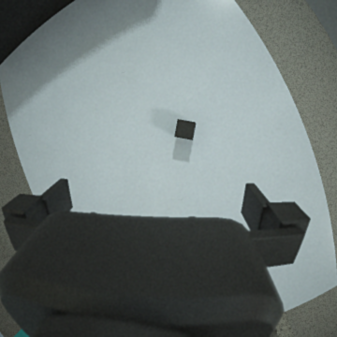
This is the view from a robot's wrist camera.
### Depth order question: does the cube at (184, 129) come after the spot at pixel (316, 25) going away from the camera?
no

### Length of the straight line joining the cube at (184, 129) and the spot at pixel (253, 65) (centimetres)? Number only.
20.4

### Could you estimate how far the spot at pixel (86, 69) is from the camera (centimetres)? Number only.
44.5

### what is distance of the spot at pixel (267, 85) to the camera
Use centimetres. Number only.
38.8

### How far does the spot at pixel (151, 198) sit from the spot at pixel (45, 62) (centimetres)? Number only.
46.0

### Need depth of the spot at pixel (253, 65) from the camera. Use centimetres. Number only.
38.7

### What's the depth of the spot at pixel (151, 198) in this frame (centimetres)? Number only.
45.7

